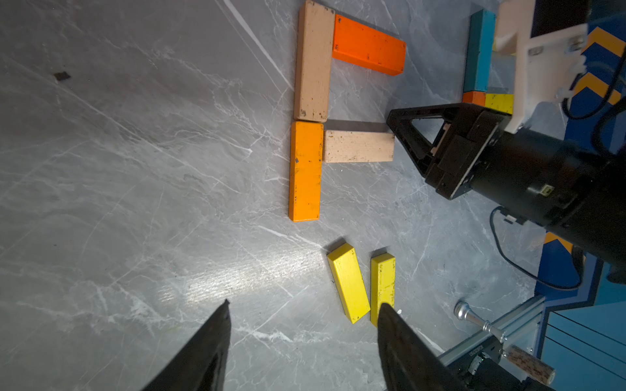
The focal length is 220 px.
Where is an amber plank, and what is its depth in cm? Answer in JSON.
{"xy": [304, 168], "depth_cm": 20.4}
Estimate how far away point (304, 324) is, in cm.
25.0
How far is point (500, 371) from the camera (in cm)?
40.9
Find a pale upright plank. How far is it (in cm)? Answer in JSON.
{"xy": [313, 61], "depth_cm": 19.1}
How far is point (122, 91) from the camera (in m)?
0.151
